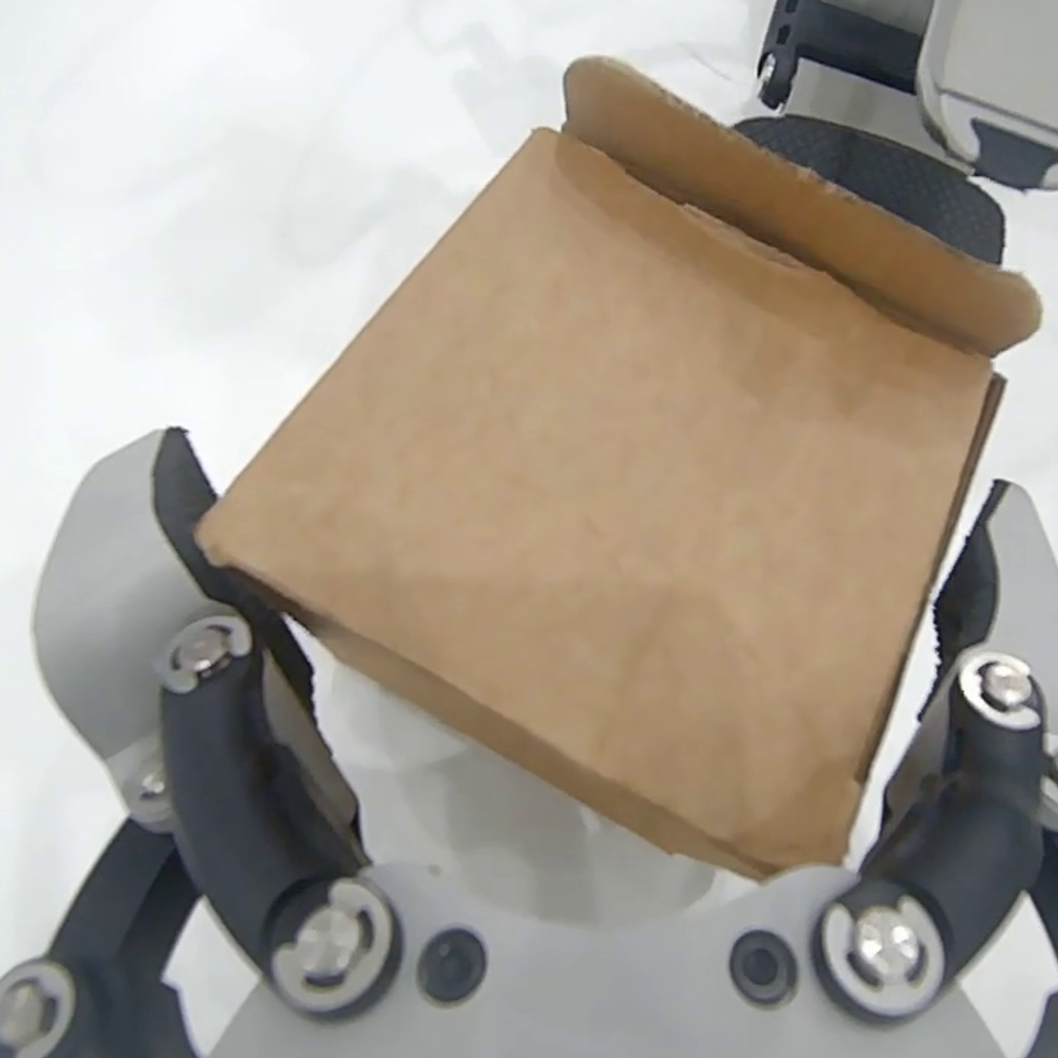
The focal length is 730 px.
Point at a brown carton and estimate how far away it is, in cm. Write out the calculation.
Location: (624, 494)
Opposite edges: (377, 315), (922, 606)
Apparent size = √((922 − 377)² + (606 − 315)²) = 618 px
Actual size ≈ 8.2 cm
Depth = focal length × actual size / apparent size = 730 × 8.2 / 618 = 9.7 cm
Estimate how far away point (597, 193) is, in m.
0.11
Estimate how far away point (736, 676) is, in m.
0.09
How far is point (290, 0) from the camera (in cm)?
23.4
